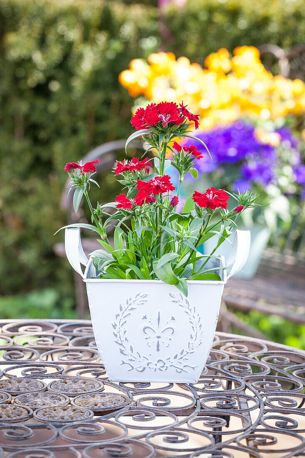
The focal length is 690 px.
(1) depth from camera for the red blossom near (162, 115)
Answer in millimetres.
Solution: 758
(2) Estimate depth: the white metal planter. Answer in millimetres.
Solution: 783
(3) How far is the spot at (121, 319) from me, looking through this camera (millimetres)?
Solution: 784
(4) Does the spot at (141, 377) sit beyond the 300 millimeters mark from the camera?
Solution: yes
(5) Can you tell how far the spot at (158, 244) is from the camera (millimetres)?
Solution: 804
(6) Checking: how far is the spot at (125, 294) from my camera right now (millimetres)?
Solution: 780
